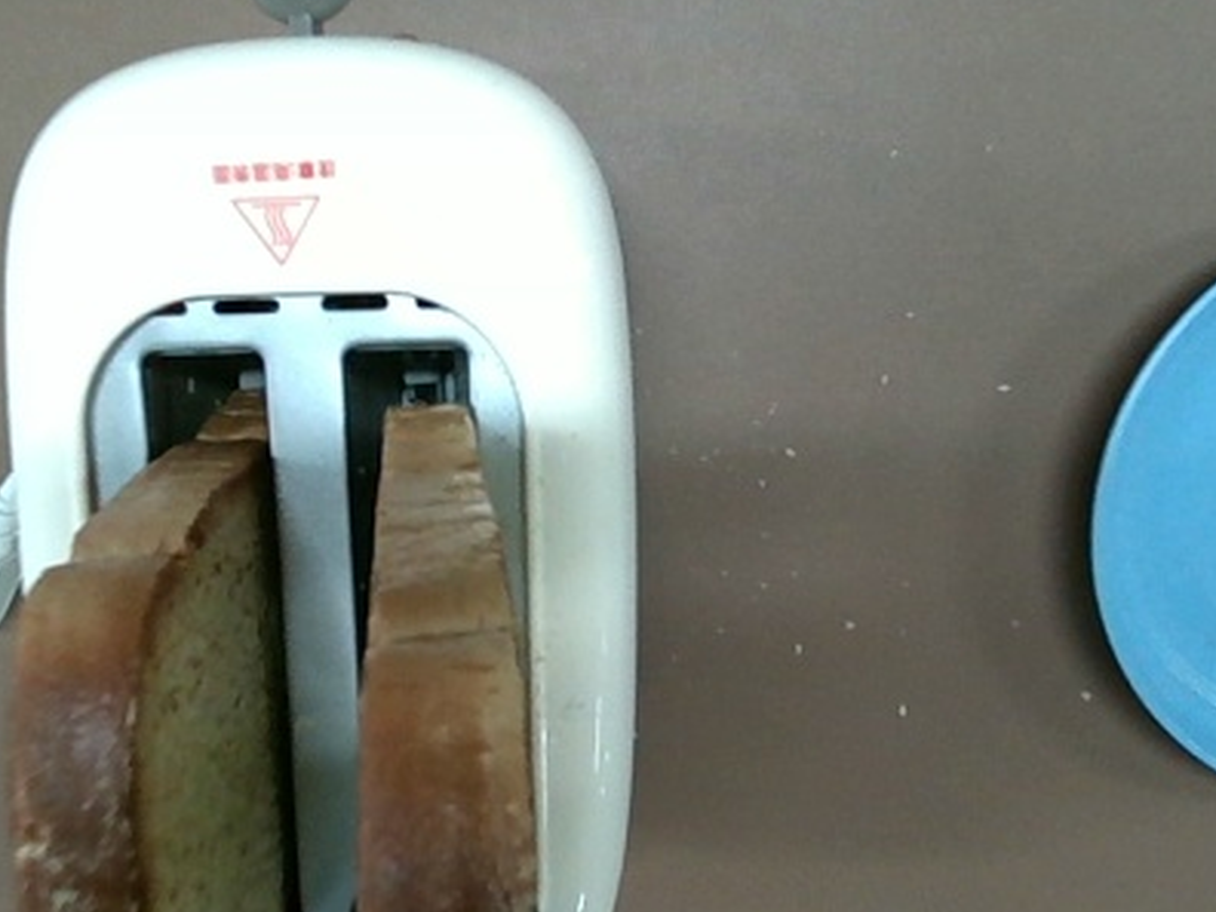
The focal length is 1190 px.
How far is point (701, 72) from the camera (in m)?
0.376
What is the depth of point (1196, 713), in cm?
39.0
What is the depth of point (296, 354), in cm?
23.9
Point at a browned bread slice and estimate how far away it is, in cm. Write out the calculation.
Position in the image: (443, 701)
Endpoints: (363, 698), (526, 698)
Size in the image = 526 - 363 = 163 px
Physical size ≈ 1.7 cm
Depth = focal length · physical size / size in the image = 1190 · 1.7 / 163 = 12.4 cm
